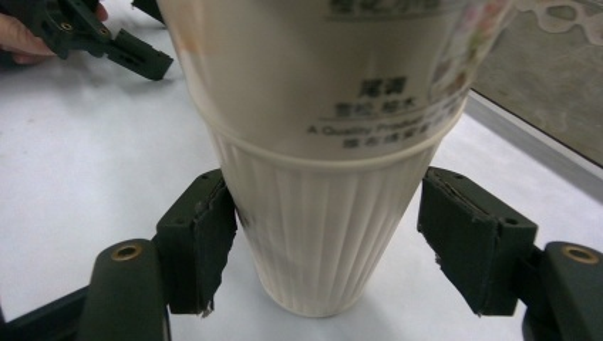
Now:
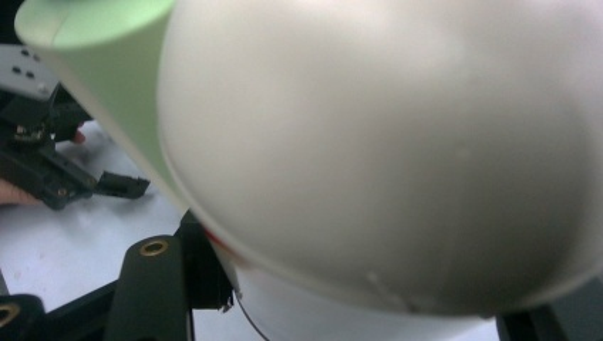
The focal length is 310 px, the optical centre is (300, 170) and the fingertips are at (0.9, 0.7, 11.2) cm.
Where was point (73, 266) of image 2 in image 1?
[65, 135]
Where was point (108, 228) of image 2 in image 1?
[114, 104]
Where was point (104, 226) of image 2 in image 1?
[110, 102]
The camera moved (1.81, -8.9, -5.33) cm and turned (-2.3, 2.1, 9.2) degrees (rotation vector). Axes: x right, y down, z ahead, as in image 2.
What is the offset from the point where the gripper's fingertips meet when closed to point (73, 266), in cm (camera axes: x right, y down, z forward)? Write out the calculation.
In image 1: (65, 135)
Lens distortion: small
Corrected for the turn = (65, 135) rotated by (2.3, -2.1, -9.2) degrees = (42, 161)
Disparity in y = 161 - 266 = -105 px
Pixels from centre = 161 - 170 = -9 px
Depth = (focal length * move down - pixels from centre * move ahead) / disparity = (310 * (-8.9) - (-9) * (-5.33)) / (-105) = (-2759 - 47.97) / (-105) = -2806.97 / (-105) = 26.7 cm
Right of the camera ≈ -19.8 cm
Down from the camera ≈ 8.4 cm
From the fingertips = (right, down, depth) - fingertips = (-19.8, 8.4, 26.7) - (0.9, 0.7, 11.2) = (-20.7, 7.7, 15.5) cm
If I closed now, would that point be between the fingertips? no
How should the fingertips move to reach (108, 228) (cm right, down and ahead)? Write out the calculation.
In image 1: (114, 104)
Lens distortion: small
Corrected for the turn = (114, 104) rotated by (2.3, -2.1, -9.2) degrees = (87, 122)
Disparity in y = 122 - 228 = -106 px
Pixels from centre = 122 - 170 = -48 px
Depth = (focal length * move down - pixels from centre * move ahead) / disparity = (310 * (-8.9) - (-48) * (-5.33)) / (-106) = (-2759 - 255.84) / (-106) = -3014.84 / (-106) = 28.4 cm
Right of the camera ≈ -17.7 cm
Down from the camera ≈ 5.4 cm
From the fingertips = (right, down, depth) - fingertips = (-17.7, 5.4, 28.4) - (0.9, 0.7, 11.2) = (-18.6, 4.7, 17.2) cm
If I closed now, would that point be between the fingertips? no
